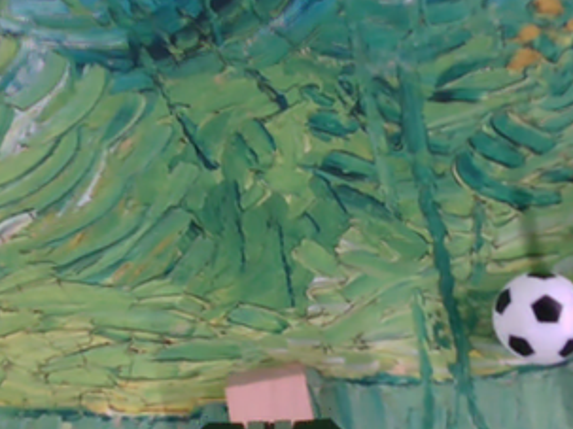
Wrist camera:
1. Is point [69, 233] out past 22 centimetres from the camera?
yes
